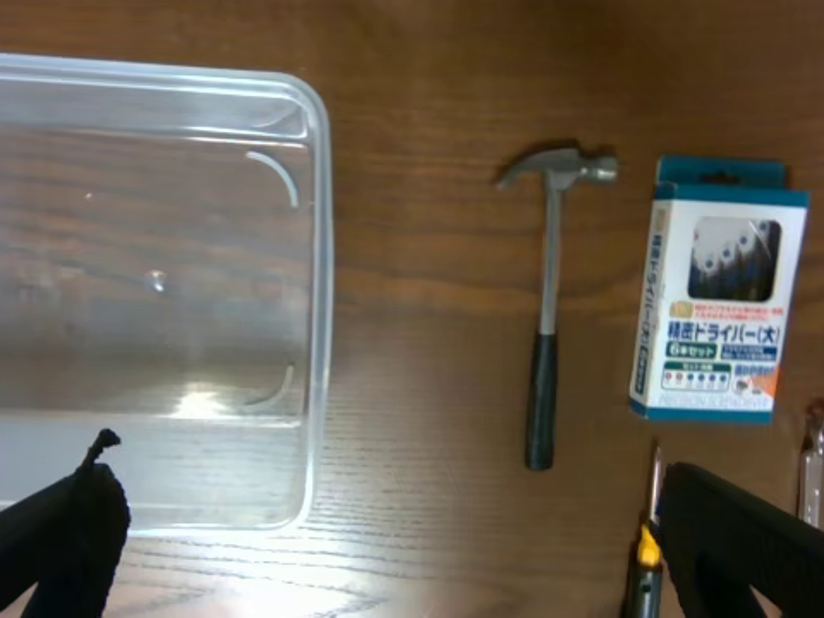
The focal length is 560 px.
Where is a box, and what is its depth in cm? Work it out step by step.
Location: (728, 215)
Edge pixels: (703, 419), (735, 160)
Size in pixels = √((735 - 703)² + (419 - 160)²) = 261 px
Physical size ≈ 14.8 cm
Depth = focal length × physical size / size in pixels = 560 × 14.8 / 261 = 31.8 cm
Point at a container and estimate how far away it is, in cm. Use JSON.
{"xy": [88, 249], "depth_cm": 30.6}
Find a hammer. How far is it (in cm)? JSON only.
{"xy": [565, 165], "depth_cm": 29.7}
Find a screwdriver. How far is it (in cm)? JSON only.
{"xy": [644, 569], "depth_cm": 33.6}
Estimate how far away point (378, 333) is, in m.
0.32
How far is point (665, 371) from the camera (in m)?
0.31
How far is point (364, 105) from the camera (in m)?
0.30
